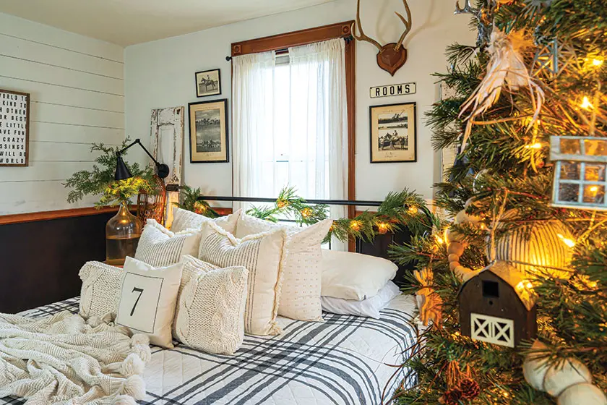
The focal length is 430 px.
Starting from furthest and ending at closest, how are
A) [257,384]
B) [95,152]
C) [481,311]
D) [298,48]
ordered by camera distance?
[95,152]
[298,48]
[257,384]
[481,311]

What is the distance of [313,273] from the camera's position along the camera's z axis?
217cm

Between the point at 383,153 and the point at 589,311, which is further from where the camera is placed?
the point at 383,153

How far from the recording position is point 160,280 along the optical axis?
73.2 inches

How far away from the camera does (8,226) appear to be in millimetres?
3236

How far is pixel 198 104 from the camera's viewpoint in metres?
3.67

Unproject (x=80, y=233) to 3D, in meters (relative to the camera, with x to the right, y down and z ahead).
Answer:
(-1.96, 0.27, 3.75)

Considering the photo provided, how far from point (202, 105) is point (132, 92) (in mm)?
937

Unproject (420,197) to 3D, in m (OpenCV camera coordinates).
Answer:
(0.77, -0.04, 2.79)

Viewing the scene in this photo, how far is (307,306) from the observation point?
7.00ft

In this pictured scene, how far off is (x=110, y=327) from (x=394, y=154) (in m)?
1.97

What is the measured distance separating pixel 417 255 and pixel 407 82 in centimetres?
213

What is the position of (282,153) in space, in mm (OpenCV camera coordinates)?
(-164, -375, 3275)

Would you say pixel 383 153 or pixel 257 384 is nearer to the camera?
pixel 257 384

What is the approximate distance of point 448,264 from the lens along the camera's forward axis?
848 mm

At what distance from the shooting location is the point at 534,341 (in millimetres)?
603

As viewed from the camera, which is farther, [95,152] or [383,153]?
[95,152]

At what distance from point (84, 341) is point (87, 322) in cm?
30

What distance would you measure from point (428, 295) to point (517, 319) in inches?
11.2

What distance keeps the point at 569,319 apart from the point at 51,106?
403 cm

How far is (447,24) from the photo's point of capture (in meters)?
2.68

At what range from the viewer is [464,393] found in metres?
0.81

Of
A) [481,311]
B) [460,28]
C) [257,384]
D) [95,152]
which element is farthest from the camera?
[95,152]
